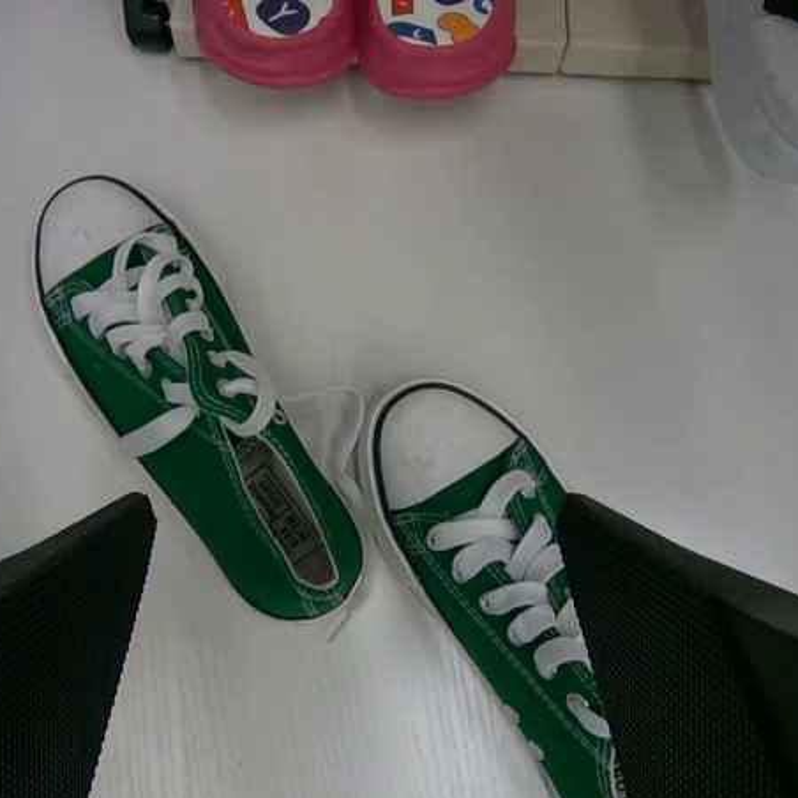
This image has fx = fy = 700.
Input: Left/right offset of the green sneaker at x=147, y=334 with respect to the end effector?
Output: Best guess: 9.3 centimetres left.
Input: Does the ray from the fingers go within 1.7 centimetres of the pink flip-flop at x=422, y=48? Reply YES or NO.
Output: NO
Input: Approach-axis distance from fingertips to the pink flip-flop at x=422, y=48, please.
Output: Roughly 28.0 centimetres.
Input: how far do I still have to push forward to be even with the green sneaker at x=147, y=334
Output: 14.4 centimetres.
